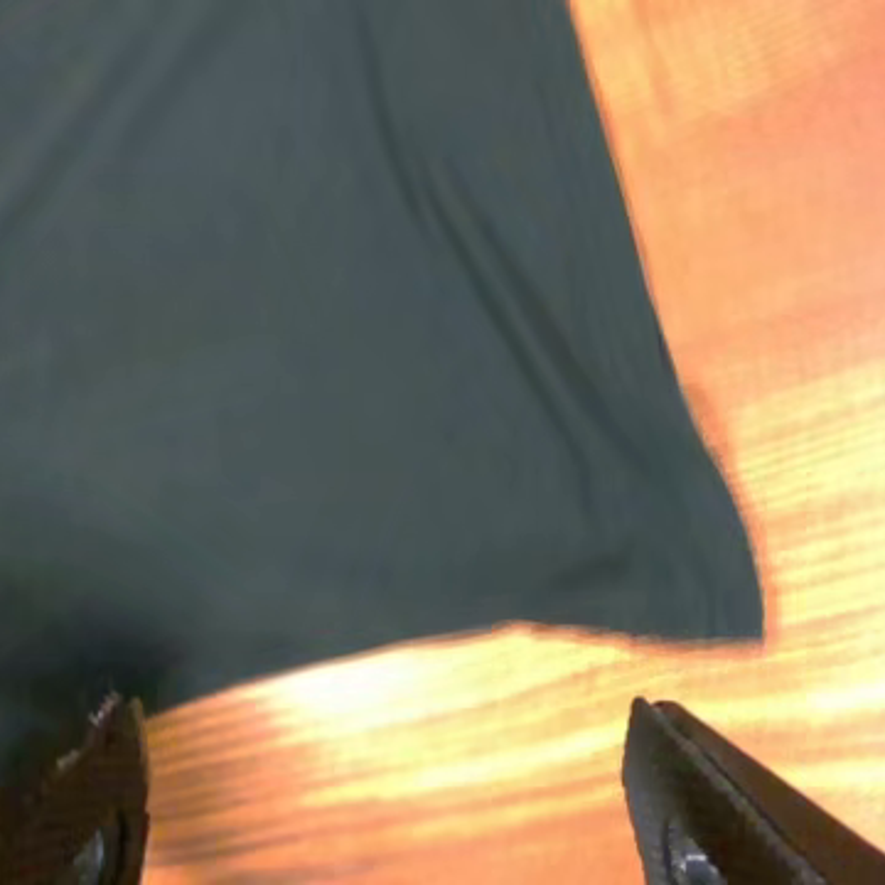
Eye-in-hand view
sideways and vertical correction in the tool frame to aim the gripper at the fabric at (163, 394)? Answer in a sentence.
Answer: You'd move 123 mm left and 74 mm down.
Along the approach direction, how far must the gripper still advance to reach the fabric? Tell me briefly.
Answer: Estimated 301 mm.
